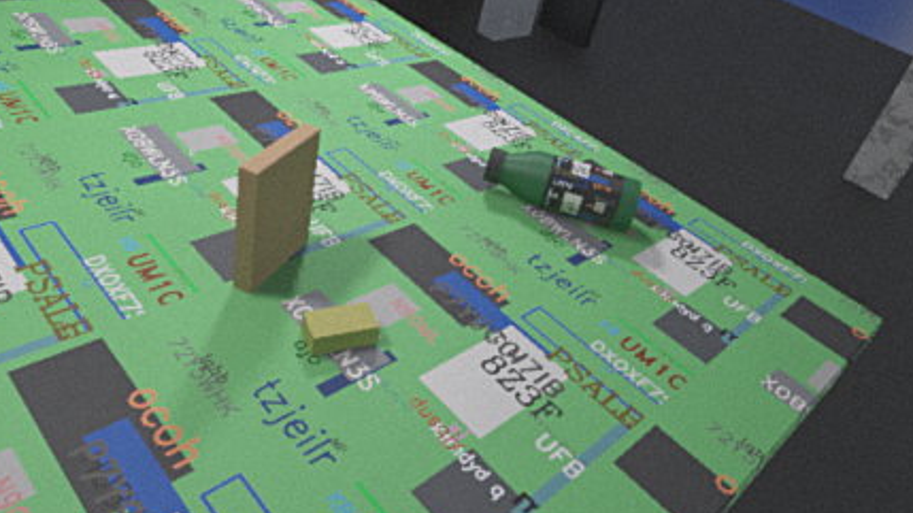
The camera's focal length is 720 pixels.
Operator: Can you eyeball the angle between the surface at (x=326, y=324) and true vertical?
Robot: roughly 88 degrees
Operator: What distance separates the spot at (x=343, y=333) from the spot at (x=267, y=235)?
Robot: roughly 8.0 cm
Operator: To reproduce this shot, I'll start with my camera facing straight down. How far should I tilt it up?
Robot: roughly 53 degrees
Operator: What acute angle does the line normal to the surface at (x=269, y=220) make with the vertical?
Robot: roughly 90 degrees
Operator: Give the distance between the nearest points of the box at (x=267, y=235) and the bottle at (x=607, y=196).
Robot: roughly 16.3 cm
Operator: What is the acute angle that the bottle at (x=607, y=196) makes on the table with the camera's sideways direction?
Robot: roughly 13 degrees
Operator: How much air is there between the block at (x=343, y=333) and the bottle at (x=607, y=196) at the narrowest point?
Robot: roughly 18.9 cm
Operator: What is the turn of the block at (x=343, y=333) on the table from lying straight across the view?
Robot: roughly 25 degrees
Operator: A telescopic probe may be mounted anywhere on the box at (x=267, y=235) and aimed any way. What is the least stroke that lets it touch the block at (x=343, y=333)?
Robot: roughly 4.3 cm
